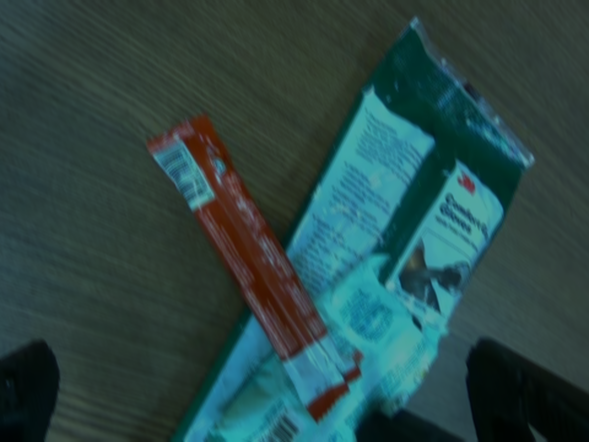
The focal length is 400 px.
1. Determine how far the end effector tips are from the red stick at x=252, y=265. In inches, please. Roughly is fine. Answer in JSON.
{"result_in": 4}
